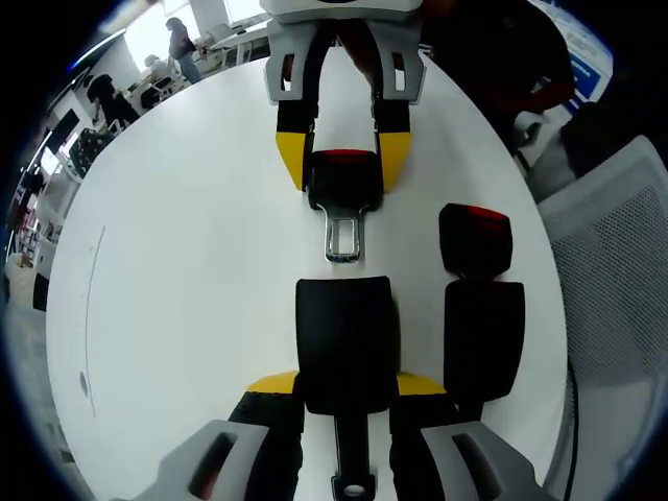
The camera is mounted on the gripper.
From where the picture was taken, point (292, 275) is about 144mm away.
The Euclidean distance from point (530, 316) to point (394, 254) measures 127mm.
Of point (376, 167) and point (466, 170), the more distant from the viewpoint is point (466, 170).
